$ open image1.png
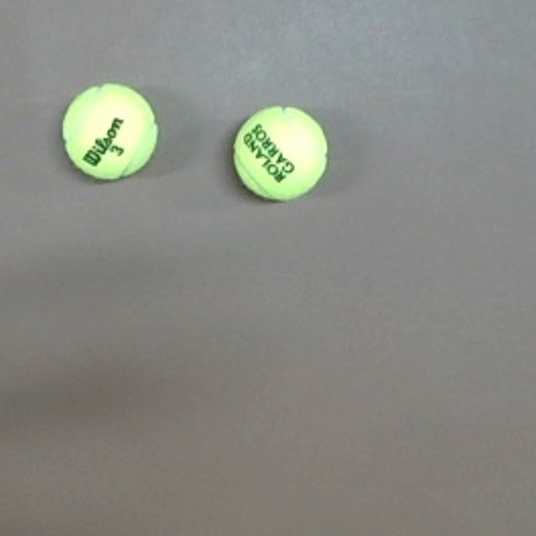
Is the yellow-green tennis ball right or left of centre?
left
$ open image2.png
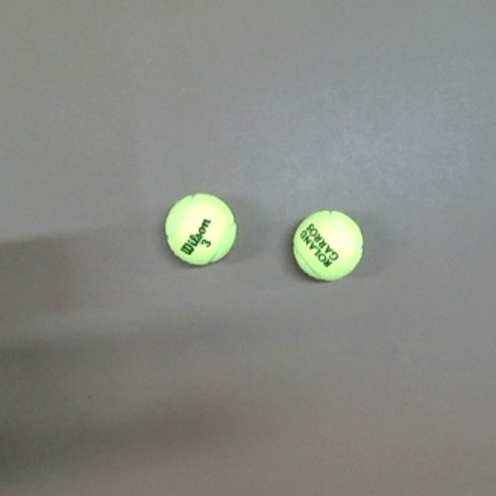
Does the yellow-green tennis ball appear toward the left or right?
right
